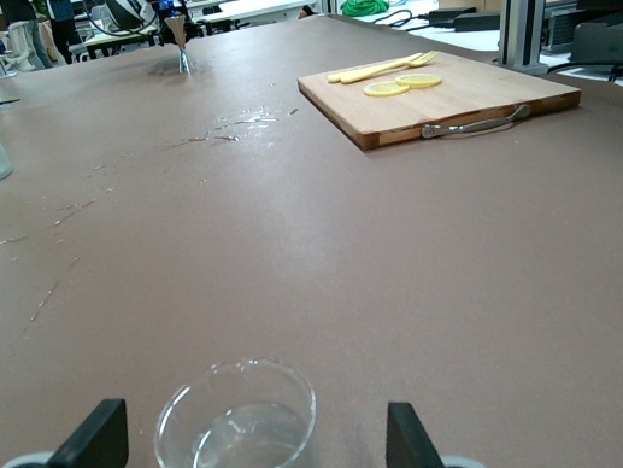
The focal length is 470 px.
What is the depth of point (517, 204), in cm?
33.4
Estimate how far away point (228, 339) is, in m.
0.256
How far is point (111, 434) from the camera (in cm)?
13.7
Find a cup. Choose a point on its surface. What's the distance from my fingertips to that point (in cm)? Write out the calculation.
Where the fingertips would meet: pixel (261, 413), depth ~ 16.4 cm
Cup: pixel (236, 428), depth ~ 19.9 cm
Ahead = object depth - fingertip depth = 19.9 - 16.4 = 3.5 cm
Right of the fingertips ~ -1.3 cm
Down from the fingertips ~ 1.9 cm
Distance = sqrt(ahead**2 + right**2 + down**2) = sqrt(3.5**2 + (-1.3)**2 + 1.9**2) = 4.2 cm
